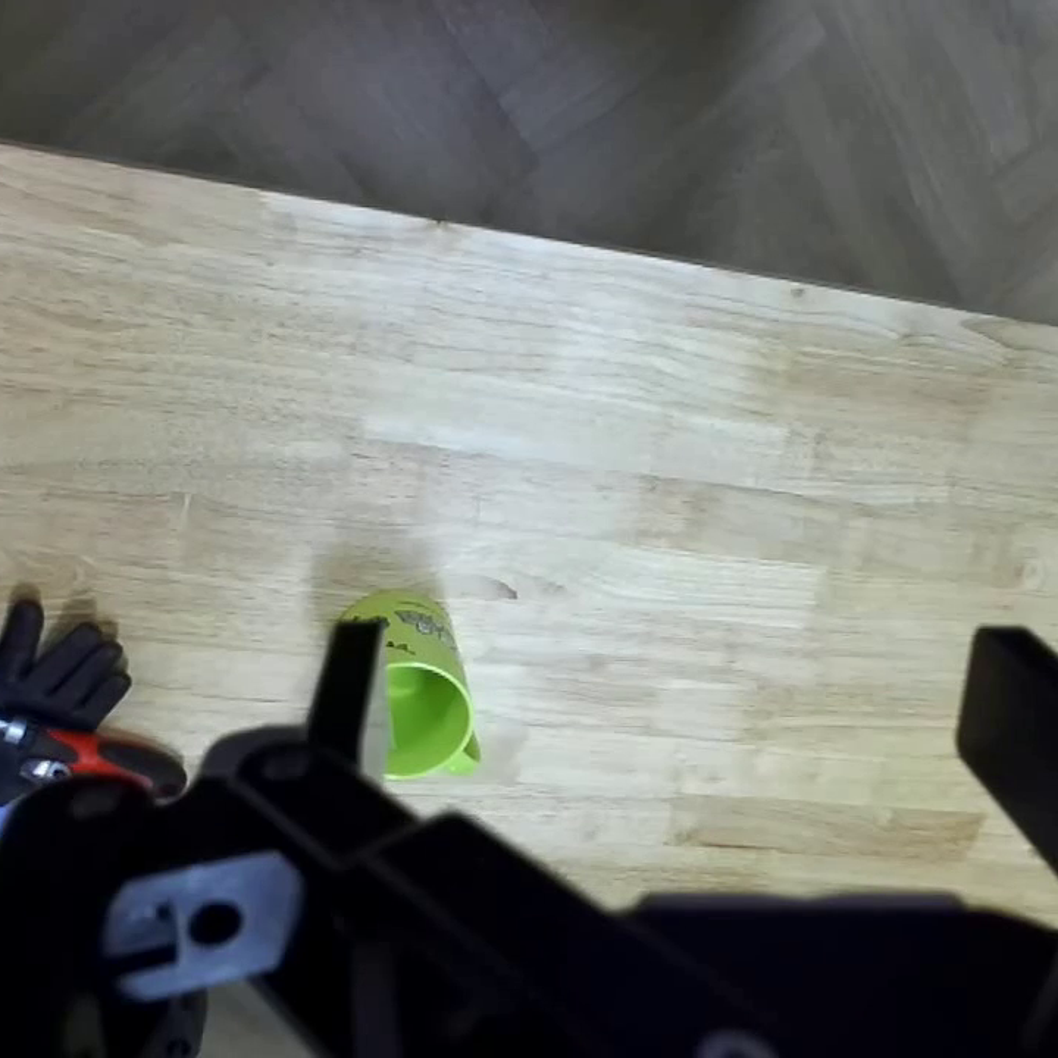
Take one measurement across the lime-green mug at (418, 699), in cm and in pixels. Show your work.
Actual size ≈ 12.3 cm
Endpoints: (389, 591), (437, 771)
Size in the image = sqrt((437 - 389)^2 + (771 - 591)^2) = 186 px
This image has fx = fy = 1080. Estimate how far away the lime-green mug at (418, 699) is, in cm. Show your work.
Depth = focal length * actual size / size in the image = 1080 * 12.3 / 186 = 71.4 cm
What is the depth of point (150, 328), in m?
0.630
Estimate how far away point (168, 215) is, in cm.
60.7
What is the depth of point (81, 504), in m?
0.669
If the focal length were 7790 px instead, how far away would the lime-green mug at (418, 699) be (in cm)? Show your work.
Depth = focal length * actual size / size in the image = 7790 * 12.3 / 186 = 515.1 cm
